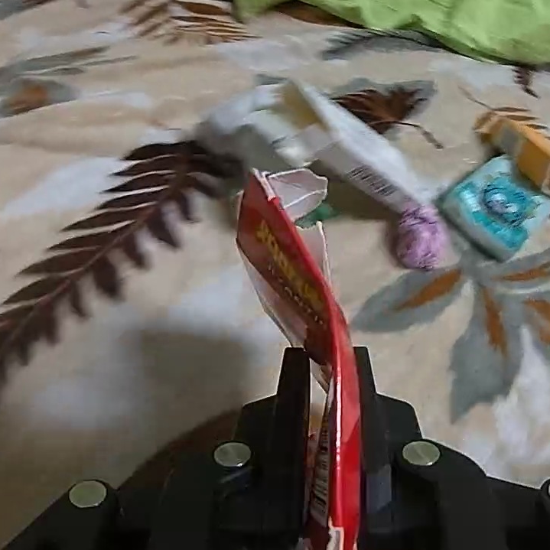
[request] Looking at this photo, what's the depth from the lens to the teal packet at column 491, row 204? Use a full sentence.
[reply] The depth of the teal packet at column 491, row 204 is 28.3 centimeters.
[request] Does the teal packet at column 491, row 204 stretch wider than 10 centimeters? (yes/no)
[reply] no
